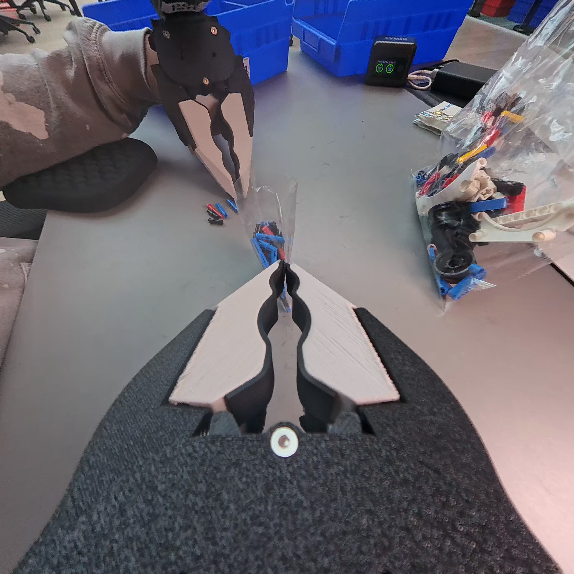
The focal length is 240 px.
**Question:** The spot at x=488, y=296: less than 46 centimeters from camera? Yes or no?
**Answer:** yes

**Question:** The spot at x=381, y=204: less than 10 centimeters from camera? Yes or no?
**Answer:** no

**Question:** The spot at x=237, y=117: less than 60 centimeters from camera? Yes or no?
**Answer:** yes

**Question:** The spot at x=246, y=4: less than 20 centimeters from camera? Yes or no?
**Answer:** no

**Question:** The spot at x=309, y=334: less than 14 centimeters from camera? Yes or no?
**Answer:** yes

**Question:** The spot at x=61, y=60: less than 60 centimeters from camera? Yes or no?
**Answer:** yes

